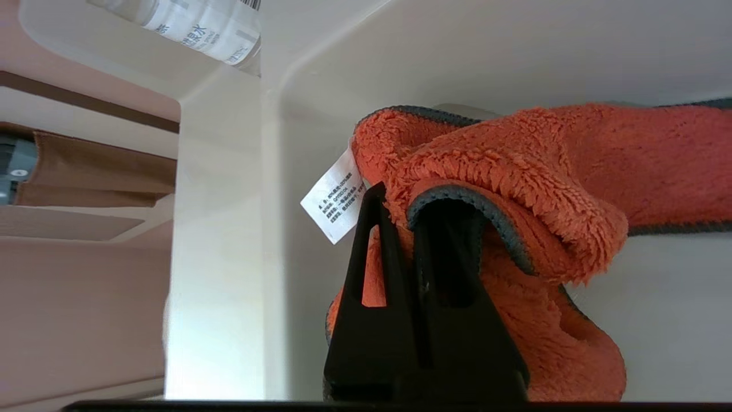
### I need the actual distance from the spot at pixel (687,356) to the spot at pixel (414,91), not the on-screen one.
About 16.2 cm

### What depth would a depth sensor at the camera report for the spot at pixel (707,95)?
About 15.4 cm

### how far the spot at pixel (365,53) from the spot at pixel (436,80)
About 4.0 cm

### Estimate how far from the lens the spot at pixel (687,356) is.
About 14.3 cm

### How much extra depth does the spot at pixel (414,91) have over the spot at pixel (668,334)?
About 4.5 cm

### how far away is the spot at pixel (307,98) from the camera in this shot
About 17.9 cm

### Tell me how far it is between the spot at pixel (707,95) and the spot at pixel (307,98).
About 17.3 cm

